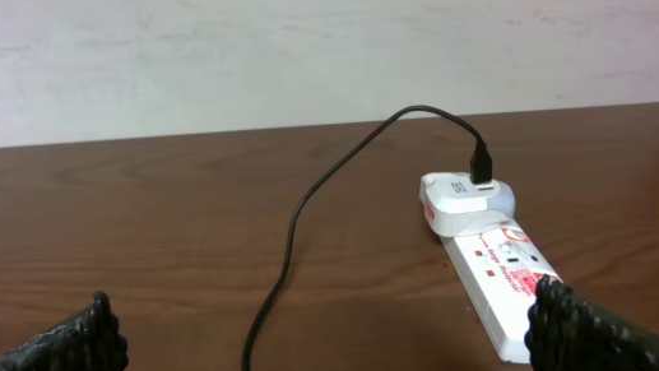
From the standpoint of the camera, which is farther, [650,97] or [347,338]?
[650,97]

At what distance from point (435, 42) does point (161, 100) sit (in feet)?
1.288

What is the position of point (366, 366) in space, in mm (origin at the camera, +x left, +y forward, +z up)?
(-24, 271, -118)

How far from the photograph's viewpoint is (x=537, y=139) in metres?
0.548

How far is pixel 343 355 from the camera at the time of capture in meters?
0.280

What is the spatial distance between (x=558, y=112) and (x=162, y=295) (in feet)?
1.931

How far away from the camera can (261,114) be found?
1.984 feet

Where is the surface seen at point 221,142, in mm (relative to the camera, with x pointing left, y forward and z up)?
(155, 584, 62)

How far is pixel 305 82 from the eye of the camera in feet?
1.922

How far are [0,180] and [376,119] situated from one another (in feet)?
1.692

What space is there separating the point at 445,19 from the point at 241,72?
0.285 meters

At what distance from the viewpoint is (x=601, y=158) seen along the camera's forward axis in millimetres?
497

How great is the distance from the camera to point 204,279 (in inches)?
13.66

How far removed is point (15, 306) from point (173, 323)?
14.2 cm

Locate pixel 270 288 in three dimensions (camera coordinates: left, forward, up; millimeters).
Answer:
(48, 335, -84)

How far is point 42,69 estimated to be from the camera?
1.795ft

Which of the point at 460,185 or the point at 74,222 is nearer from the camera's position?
the point at 460,185

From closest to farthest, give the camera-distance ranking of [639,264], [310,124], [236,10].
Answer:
[639,264], [236,10], [310,124]

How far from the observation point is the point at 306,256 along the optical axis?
36.6cm

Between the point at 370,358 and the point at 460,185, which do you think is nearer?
the point at 370,358

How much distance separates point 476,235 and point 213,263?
224mm

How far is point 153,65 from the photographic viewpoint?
55.6 cm

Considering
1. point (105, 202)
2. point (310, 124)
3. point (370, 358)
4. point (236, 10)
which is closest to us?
point (370, 358)
